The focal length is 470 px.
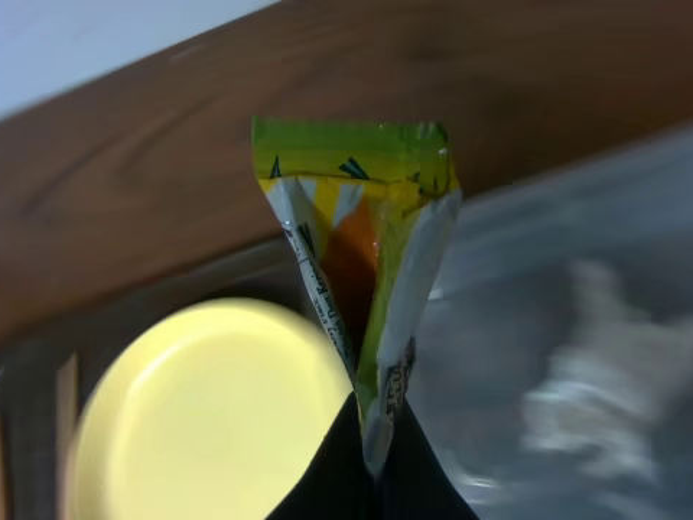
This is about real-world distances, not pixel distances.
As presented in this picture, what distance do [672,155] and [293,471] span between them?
0.283 m

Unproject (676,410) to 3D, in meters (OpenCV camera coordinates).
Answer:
(0.165, 0.075, 0.224)

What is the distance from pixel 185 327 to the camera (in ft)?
0.977

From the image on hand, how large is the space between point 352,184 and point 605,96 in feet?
0.899

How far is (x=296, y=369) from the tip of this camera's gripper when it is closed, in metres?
0.191

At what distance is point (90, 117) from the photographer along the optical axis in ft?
1.281

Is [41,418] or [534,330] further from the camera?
[41,418]

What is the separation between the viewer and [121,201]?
0.359 meters

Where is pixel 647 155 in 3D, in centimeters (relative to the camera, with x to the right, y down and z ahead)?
(17.6, -6.1, 26.4)

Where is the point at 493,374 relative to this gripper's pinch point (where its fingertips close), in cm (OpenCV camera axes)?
(7.6, 2.8, 15.8)

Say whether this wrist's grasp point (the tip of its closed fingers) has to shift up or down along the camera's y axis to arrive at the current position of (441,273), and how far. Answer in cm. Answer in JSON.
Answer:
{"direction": "up", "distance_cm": 2.6}

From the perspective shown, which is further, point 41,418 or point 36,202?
point 36,202

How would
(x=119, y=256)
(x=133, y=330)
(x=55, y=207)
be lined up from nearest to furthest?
(x=133, y=330)
(x=119, y=256)
(x=55, y=207)

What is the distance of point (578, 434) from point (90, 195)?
37.0 cm

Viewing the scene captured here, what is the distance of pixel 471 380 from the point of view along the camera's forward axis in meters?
0.255

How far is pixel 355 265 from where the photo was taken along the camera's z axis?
0.080m

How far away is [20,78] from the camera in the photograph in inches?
15.72

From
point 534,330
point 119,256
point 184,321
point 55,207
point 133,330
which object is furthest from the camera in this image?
point 55,207

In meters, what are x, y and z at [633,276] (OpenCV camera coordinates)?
(0.157, 0.009, 0.247)

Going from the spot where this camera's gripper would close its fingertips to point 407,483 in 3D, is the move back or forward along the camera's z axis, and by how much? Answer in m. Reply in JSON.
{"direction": "back", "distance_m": 0.035}

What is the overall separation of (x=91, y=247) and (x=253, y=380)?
17.0 centimetres

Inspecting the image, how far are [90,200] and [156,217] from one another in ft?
0.210

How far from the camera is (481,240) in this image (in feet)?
0.900

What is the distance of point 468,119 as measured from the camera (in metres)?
0.302

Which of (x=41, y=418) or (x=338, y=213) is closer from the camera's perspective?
(x=338, y=213)

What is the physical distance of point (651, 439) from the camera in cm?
22.3
